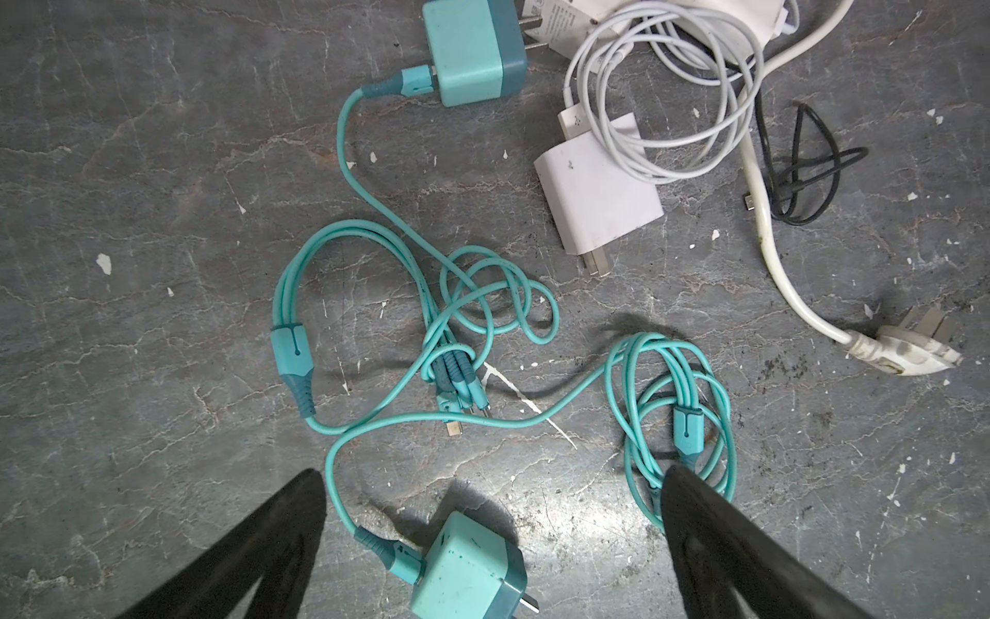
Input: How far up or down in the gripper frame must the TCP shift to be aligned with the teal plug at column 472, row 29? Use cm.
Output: up 12.1 centimetres
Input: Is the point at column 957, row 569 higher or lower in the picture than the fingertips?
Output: lower
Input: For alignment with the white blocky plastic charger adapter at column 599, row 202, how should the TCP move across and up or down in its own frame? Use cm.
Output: right 5.2 centimetres / up 4.9 centimetres
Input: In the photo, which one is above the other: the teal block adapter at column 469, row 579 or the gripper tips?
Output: the gripper tips
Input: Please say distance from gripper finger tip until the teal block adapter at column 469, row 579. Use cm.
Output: approx. 10.3 centimetres
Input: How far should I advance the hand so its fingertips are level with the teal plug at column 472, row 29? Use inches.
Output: approx. 5.7 inches
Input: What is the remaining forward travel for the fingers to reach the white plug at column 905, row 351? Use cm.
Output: approx. 9.8 centimetres
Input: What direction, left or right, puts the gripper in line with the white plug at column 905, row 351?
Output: right
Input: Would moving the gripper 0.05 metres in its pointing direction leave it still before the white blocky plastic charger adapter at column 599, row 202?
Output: yep
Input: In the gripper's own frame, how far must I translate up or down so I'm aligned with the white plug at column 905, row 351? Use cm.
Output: down 2.7 centimetres
